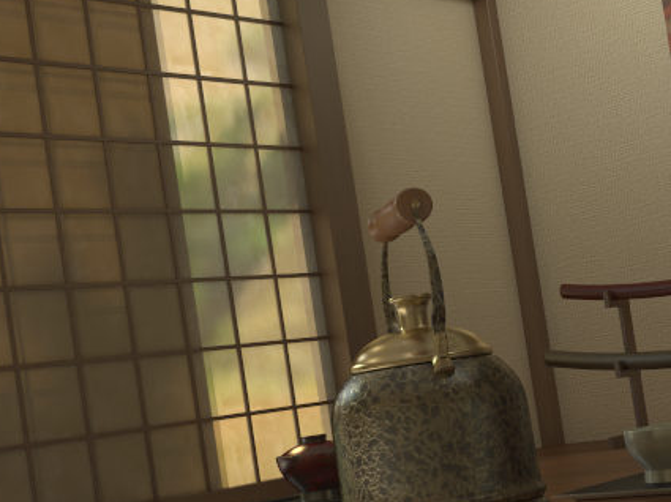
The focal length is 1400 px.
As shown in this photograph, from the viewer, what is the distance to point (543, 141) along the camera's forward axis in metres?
6.55

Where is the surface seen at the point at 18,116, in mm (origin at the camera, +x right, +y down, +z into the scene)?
(-1028, -441, 4508)

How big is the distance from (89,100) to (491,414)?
3.78 metres

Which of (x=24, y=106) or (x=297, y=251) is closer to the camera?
(x=24, y=106)

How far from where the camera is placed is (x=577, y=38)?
6444mm

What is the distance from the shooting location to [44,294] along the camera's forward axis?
4.45 metres

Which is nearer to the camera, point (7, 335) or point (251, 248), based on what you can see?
point (7, 335)

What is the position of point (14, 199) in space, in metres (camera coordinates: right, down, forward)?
(-1.02, -0.17, 4.43)

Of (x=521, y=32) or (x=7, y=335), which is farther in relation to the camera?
(x=521, y=32)

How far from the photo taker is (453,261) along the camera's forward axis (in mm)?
6206

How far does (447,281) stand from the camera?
6.14 m

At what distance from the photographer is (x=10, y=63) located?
453 cm

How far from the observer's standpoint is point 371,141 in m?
5.91

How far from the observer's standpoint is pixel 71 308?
4.52 m

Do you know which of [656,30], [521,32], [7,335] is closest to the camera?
[7,335]

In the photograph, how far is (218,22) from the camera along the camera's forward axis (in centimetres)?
534

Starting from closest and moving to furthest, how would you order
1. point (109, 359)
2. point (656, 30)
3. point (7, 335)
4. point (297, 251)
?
point (7, 335) → point (109, 359) → point (297, 251) → point (656, 30)

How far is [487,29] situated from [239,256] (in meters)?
2.06

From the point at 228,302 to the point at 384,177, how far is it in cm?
113

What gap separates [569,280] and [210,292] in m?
2.06

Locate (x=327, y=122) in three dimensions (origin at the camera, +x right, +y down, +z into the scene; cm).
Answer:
(-4, -50, 559)

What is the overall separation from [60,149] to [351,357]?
57.9 inches

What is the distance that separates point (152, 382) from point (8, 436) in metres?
0.65
